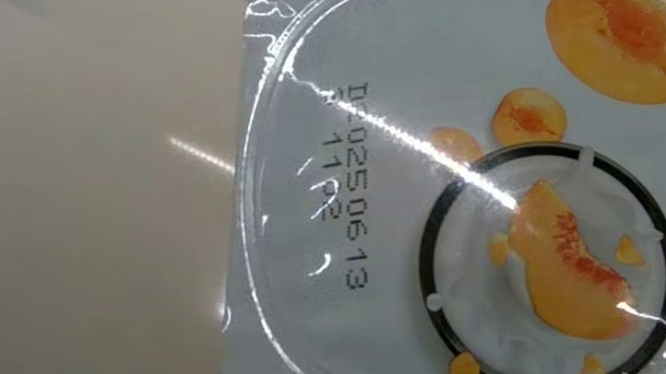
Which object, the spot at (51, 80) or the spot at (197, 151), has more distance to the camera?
the spot at (51, 80)
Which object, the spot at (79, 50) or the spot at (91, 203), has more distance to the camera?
the spot at (79, 50)
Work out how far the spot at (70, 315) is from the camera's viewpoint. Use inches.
roughly 14.7 inches
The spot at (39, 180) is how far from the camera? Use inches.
roughly 16.7 inches
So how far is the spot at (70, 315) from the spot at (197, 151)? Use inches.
roughly 4.8 inches
